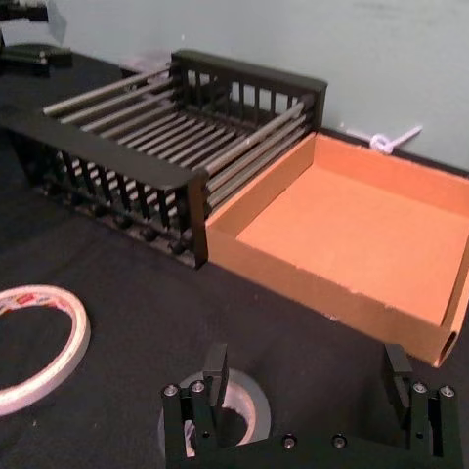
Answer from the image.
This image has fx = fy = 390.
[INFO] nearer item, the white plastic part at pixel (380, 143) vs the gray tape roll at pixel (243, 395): the gray tape roll
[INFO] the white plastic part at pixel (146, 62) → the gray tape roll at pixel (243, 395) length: 54 cm
